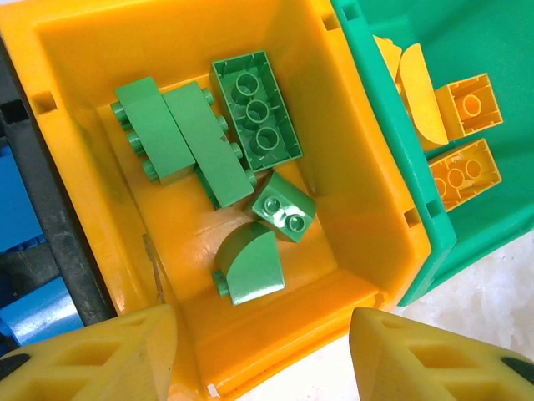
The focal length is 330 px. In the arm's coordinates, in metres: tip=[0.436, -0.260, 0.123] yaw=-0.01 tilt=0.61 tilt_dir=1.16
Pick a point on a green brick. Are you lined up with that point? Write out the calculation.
Green brick: pixel (142, 112)
Going straight down, the gripper lands at: (225, 287)
Gap right in the image ≈ -0.043 m
Gap up in the image ≈ 0.083 m
Image right, in the arm's axes = (cos(yaw), sin(yaw)) = (cos(-0.01), sin(-0.01)) = (1.000, -0.010)
Image up, in the arm's axes = (-sin(yaw), cos(yaw)) = (0.010, 1.000)
Move = gap right · image right + gap up · image up = -0.043 · (1.000, -0.010) + 0.083 · (0.010, 1.000) = (-0.042, 0.083) m
Target = tip + move = (0.436, -0.260) + (-0.042, 0.083) = (0.394, -0.177) m
Length of the move = √((-0.042)² + 0.083²) = 0.093 m
Lined up (within 0.02 m)? 0.093 ≥ 0.02, so no
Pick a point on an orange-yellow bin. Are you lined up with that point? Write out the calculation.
Orange-yellow bin: pixel (75, 50)
Going straight down, the gripper lands at: (225, 287)
Gap right in the image ≈ -0.065 m
Gap up in the image ≈ 0.094 m
Image right, in the arm's axes = (cos(yaw), sin(yaw)) = (cos(-0.01), sin(-0.01)) = (1.000, -0.010)
Image up, in the arm's axes = (-sin(yaw), cos(yaw)) = (0.010, 1.000)
Move = gap right · image right + gap up · image up = -0.065 · (1.000, -0.010) + 0.094 · (0.010, 1.000) = (-0.064, 0.095) m
Target = tip + move = (0.436, -0.260) + (-0.064, 0.095) = (0.372, -0.165) m
Length of the move = √((-0.064)² + 0.095²) = 0.115 m
Lined up (within 0.02 m)? 0.115 ≥ 0.02, so no
